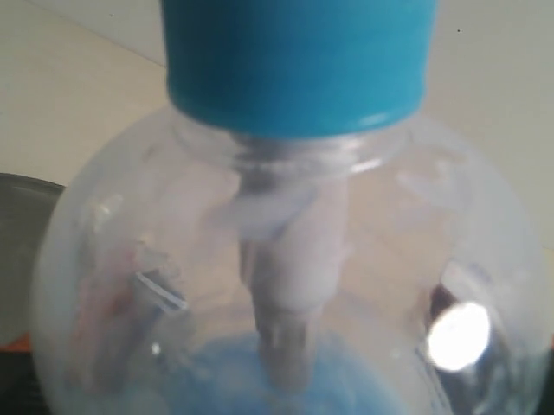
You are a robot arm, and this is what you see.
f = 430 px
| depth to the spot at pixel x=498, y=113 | 42.2 cm. |
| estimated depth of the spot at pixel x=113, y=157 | 36.1 cm. |
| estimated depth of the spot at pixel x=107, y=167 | 34.9 cm. |
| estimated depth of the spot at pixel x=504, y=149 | 43.5 cm. |
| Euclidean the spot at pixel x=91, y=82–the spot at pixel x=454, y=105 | 37.7 cm. |
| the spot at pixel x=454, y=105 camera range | 43.6 cm. |
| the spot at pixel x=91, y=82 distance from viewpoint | 45.4 cm. |
